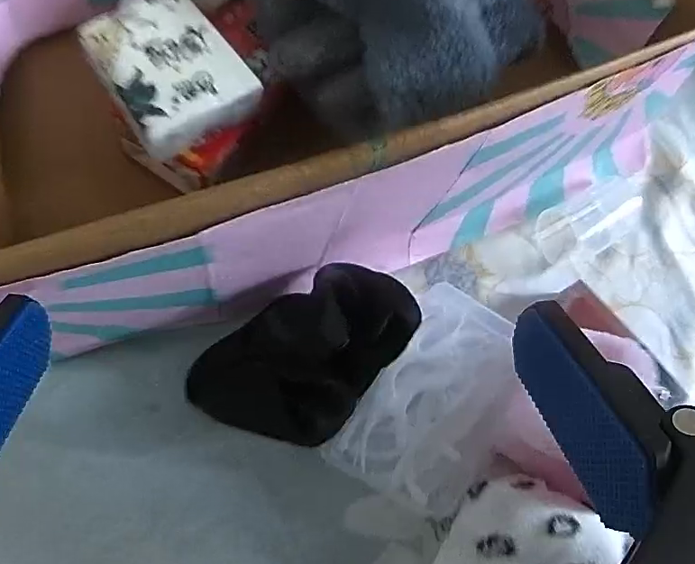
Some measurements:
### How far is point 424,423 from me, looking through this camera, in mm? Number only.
218

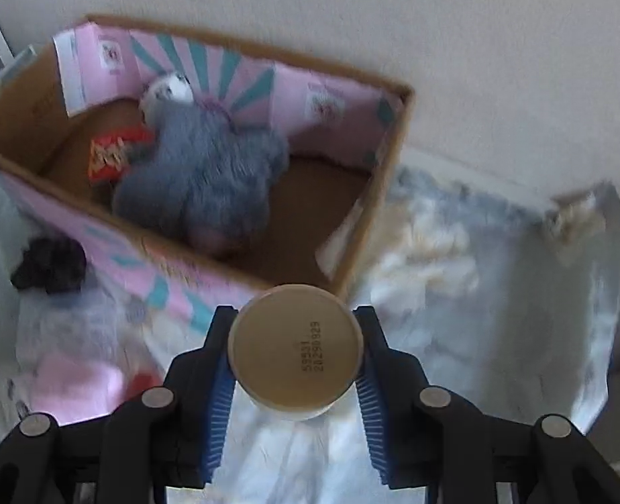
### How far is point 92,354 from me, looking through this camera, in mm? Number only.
253

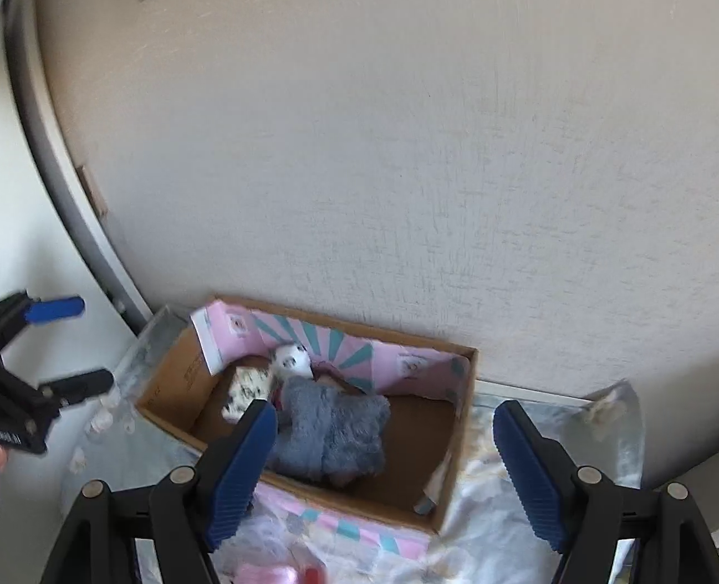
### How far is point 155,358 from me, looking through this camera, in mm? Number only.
436

